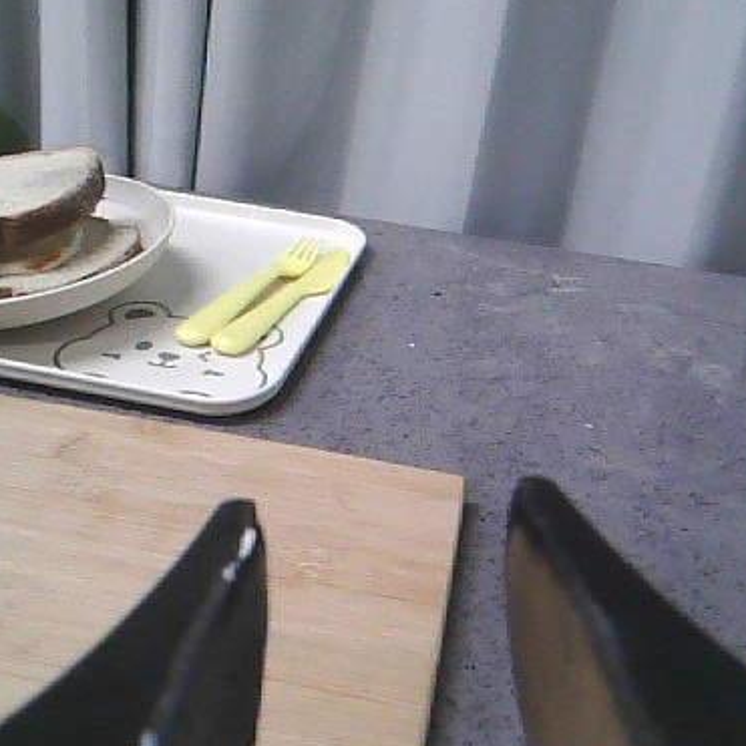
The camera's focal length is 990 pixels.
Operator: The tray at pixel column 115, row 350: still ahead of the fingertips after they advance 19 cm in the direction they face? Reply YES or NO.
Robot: YES
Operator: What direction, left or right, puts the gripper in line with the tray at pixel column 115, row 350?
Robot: Should be left.
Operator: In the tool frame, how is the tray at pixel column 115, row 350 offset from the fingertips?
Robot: The gripper should go 14.7 cm left, 14.6 cm down and 39.2 cm forward.
